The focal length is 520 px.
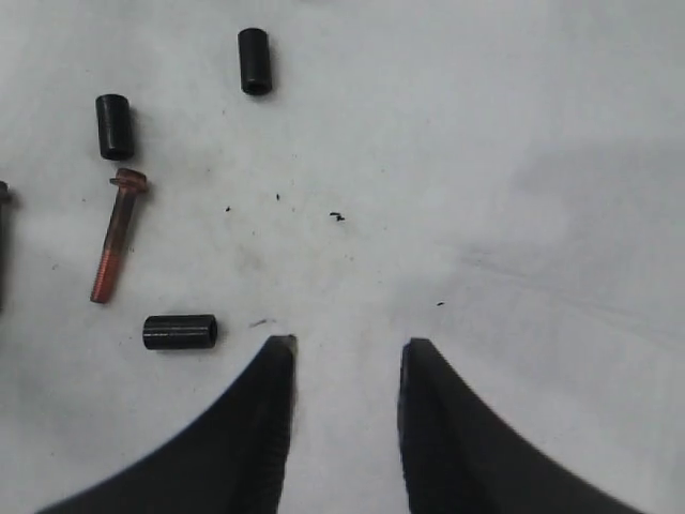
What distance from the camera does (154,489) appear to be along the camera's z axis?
0.064 m

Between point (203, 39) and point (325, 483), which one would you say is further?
point (203, 39)

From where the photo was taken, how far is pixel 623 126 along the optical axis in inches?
11.84

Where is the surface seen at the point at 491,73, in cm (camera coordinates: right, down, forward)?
(8.6, -9.4, 31.0)

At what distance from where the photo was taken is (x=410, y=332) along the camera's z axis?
28.5 centimetres

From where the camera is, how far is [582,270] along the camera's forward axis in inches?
11.32

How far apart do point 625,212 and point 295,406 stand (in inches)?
8.21

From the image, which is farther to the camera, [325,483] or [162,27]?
[162,27]

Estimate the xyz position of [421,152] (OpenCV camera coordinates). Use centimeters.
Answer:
(4.4, -4.7, 30.3)

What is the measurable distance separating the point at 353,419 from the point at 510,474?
21.8 cm

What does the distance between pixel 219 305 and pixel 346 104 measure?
0.137 metres

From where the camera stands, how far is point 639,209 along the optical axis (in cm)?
29.2

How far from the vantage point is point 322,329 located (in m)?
0.288

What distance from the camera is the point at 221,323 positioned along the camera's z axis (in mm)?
291

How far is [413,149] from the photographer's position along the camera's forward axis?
11.96 inches

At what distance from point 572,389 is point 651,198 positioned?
0.373ft

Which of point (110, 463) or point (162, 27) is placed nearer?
point (110, 463)

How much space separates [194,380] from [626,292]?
0.779 feet

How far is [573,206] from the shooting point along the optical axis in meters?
0.294

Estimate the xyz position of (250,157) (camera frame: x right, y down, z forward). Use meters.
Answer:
(-0.055, -0.044, 0.307)
